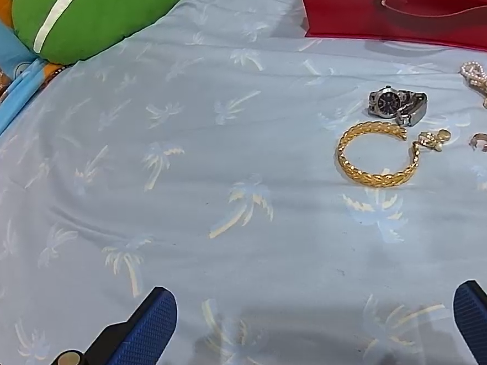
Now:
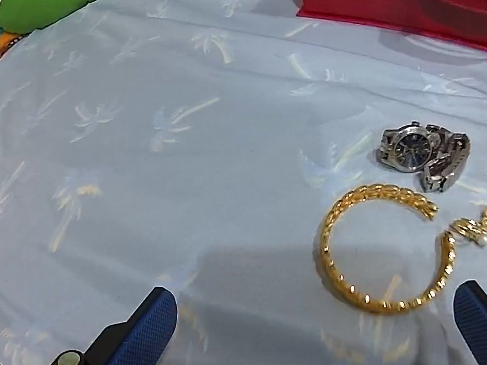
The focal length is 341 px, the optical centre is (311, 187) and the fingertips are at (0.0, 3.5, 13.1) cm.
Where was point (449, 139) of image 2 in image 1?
[413, 96]
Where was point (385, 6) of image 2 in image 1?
[366, 23]
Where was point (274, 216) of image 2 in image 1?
[307, 146]
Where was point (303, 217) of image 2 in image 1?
[326, 144]
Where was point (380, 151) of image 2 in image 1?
[369, 107]
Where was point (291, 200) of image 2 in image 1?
[316, 138]
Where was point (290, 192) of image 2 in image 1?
[315, 135]
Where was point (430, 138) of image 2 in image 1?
[400, 96]
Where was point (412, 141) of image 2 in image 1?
[388, 97]
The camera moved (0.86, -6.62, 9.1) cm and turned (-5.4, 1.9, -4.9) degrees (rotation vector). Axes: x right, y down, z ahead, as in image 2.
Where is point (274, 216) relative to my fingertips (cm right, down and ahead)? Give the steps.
Match in image 1: (307, 146)
Lens distortion: small
Corrected for the turn = (307, 146) rotated by (5.4, -1.9, 4.9) degrees = (301, 112)
Parallax in y = 112 - 216 = -104 px
Pixels from centre = 112 - 187 = -75 px
Depth = (focal length * move down - pixels from centre * move ahead) / parallax = (341 * (-6.62) - (-75) * 9.1) / (-104) = (-2257.42 - (-682.5)) / (-104) = -1574.92 / (-104) = 15.1 cm
Right of the camera = (x - centre x) * depth / focal length = (274 - 311) * 15.1 / 341 = -1.6 cm
Down from the camera = (y - centre y) * depth / focal length = (216 - 187) * 15.1 / 341 = 1.3 cm
From the fingertips = (right, down, depth) - fingertips = (-1.6, 1.3, 15.1) - (0.0, 3.5, 13.1) = (-1.6, -2.2, 2.0) cm
Would the fingertips close on that exact spot? no
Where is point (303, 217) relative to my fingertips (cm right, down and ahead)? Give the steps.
Match in image 1: (326, 144)
Lens distortion: small
Corrected for the turn = (326, 144) rotated by (5.4, -1.9, 4.9) degrees = (320, 112)
Parallax in y = 112 - 217 = -105 px
Pixels from centre = 112 - 187 = -75 px
Depth = (focal length * move down - pixels from centre * move ahead) / parallax = (341 * (-6.62) - (-75) * 9.1) / (-105) = (-2257.42 - (-682.5)) / (-105) = -1574.92 / (-105) = 15.0 cm
Right of the camera = (x - centre x) * depth / focal length = (303 - 311) * 15.0 / 341 = -0.4 cm
Down from the camera = (y - centre y) * depth / focal length = (217 - 187) * 15.0 / 341 = 1.3 cm
From the fingertips = (right, down, depth) - fingertips = (-0.4, 1.3, 15.0) - (0.0, 3.5, 13.1) = (-0.4, -2.2, 1.9) cm
Would the fingertips close on that exact spot? no
